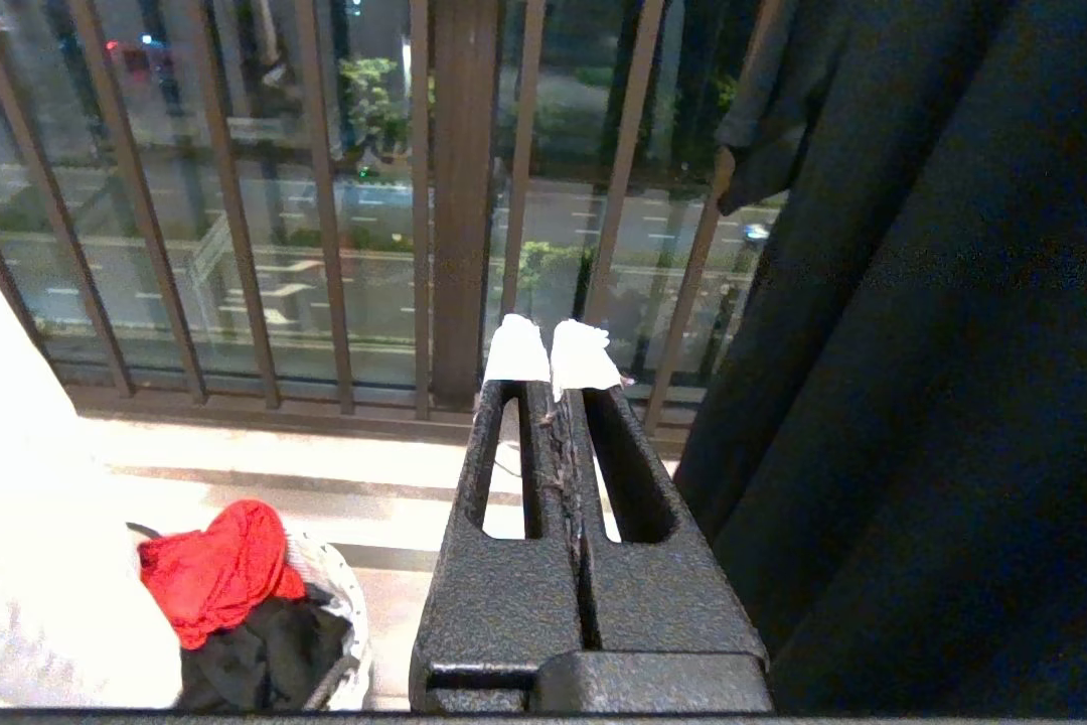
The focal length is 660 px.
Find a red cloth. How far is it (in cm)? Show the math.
Position in the image: (217, 570)
Opposite edges: (202, 532), (244, 619)
Size in the image = √((244 - 202)² + (619 - 532)²) = 97 px
Real size ≈ 13.0 cm
Depth = focal length · real size / size in the image = 660 · 13.0 / 97 = 88.5 cm
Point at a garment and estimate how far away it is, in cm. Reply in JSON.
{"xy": [262, 663], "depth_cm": 79.1}
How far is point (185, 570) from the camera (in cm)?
83.4
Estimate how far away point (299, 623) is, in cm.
84.1
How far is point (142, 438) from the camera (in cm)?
112.5
